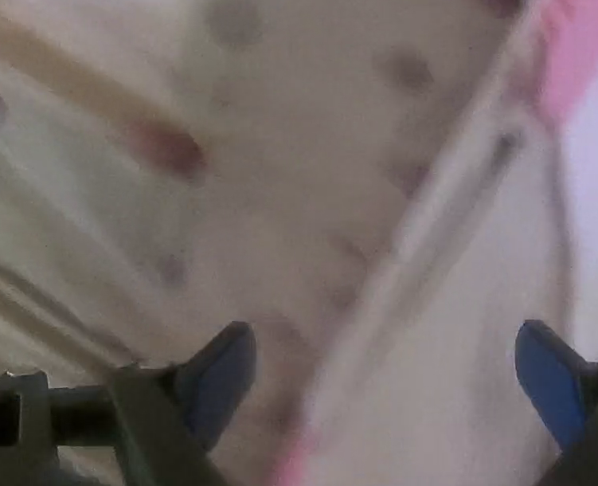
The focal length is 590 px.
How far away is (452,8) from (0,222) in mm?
904

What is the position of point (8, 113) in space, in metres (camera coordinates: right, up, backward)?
(-0.542, 0.223, -0.987)

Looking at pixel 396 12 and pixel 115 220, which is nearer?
pixel 396 12

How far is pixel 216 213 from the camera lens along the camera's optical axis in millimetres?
954

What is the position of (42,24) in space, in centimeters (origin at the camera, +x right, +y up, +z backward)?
(-41.1, 32.6, -82.6)

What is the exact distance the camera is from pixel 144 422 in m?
0.08

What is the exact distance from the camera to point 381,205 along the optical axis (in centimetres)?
83.9

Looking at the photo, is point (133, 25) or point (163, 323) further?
point (163, 323)

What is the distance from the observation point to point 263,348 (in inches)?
42.49

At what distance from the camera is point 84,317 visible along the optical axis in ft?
3.53

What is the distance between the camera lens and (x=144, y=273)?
106.0cm

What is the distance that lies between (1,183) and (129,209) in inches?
12.03

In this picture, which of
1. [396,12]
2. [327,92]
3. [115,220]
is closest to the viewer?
[396,12]

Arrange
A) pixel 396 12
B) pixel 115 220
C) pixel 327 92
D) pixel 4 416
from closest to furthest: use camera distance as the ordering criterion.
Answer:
1. pixel 4 416
2. pixel 396 12
3. pixel 327 92
4. pixel 115 220

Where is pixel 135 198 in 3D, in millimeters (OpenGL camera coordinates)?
(-278, 71, -983)

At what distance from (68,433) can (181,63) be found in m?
0.80

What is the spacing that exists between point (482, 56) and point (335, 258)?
39.4cm

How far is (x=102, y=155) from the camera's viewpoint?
95.8cm

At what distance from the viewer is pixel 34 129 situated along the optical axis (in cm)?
98.0

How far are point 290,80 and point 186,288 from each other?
44.6 centimetres

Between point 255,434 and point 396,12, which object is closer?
point 396,12

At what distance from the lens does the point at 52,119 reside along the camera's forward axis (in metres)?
0.83

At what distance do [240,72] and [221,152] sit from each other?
11.5 cm
